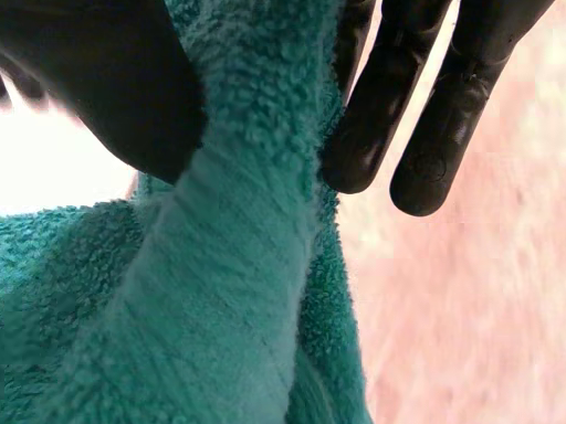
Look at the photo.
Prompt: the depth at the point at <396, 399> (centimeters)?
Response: 59.6

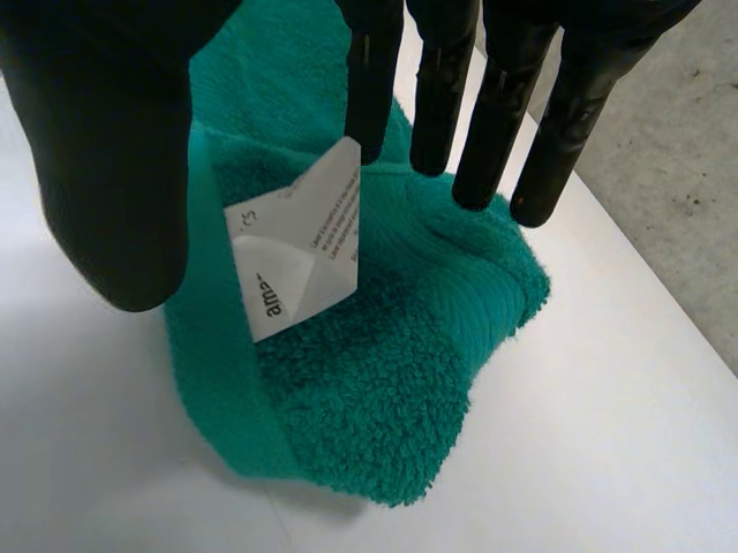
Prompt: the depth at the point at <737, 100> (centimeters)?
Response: 45.7

